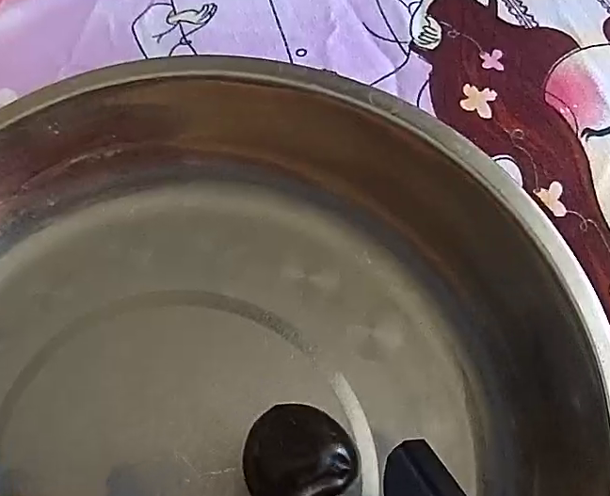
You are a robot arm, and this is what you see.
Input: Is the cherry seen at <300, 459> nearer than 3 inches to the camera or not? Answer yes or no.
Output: No
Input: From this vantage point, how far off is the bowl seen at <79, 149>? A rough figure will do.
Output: 7 inches
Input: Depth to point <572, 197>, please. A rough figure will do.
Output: 7 inches
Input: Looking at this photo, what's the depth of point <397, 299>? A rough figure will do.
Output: 6 inches
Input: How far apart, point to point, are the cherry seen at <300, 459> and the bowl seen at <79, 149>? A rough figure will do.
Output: 4 inches
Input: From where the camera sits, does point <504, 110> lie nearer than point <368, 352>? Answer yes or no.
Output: No
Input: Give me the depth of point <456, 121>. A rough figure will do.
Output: 7 inches
